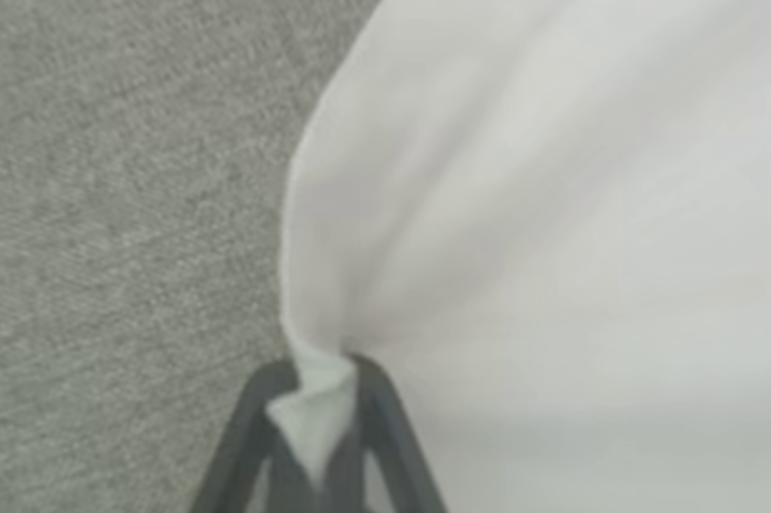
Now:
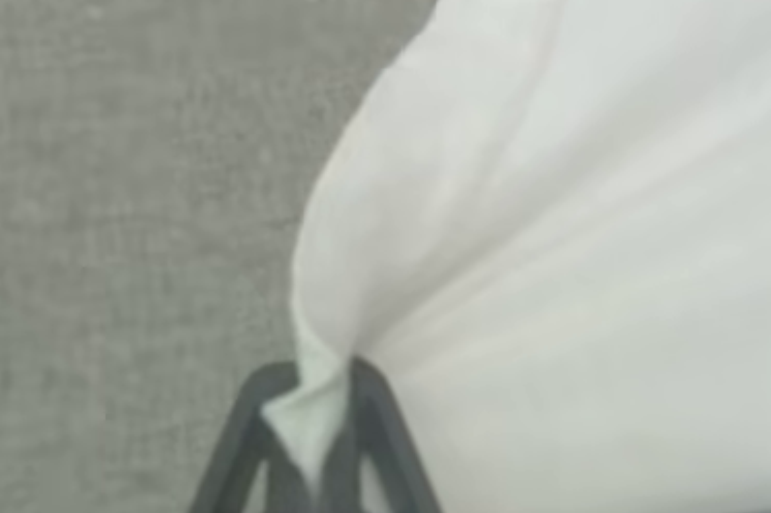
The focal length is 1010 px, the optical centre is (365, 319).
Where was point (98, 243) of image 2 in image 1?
out of view
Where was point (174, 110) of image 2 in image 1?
out of view
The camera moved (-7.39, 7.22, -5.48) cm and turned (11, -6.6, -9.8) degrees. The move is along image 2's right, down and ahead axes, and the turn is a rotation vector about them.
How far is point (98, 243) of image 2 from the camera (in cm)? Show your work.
In image 1: out of view, so can't triangulate
Depth ~ 17.0 cm
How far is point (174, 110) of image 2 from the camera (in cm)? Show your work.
In image 1: out of view, so can't triangulate
Depth ~ 18.4 cm
